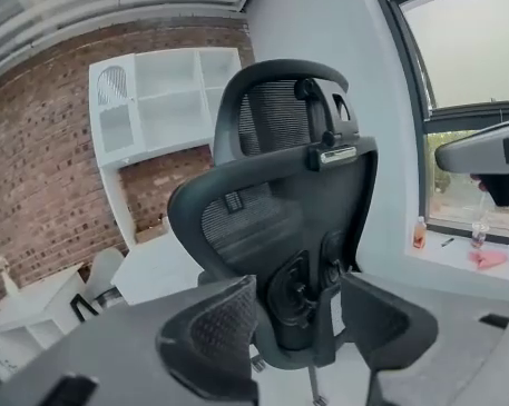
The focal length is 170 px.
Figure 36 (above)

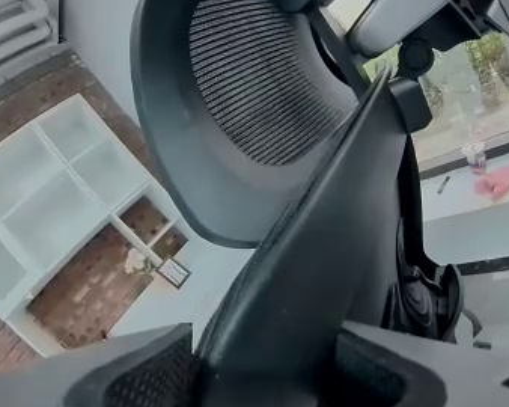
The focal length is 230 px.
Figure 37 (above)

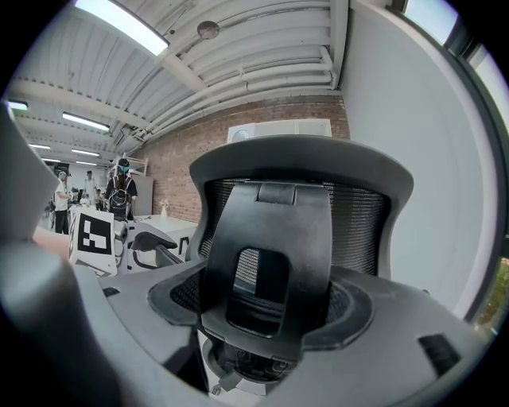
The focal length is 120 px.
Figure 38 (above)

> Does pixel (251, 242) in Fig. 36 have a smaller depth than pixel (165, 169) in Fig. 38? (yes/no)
yes
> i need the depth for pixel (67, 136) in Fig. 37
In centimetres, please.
105.3 cm
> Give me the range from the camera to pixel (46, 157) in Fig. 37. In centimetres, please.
92.4 cm
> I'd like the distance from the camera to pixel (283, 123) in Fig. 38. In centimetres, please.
101.1 cm
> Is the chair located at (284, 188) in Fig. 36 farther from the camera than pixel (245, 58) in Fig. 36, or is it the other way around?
pixel (245, 58) in Fig. 36
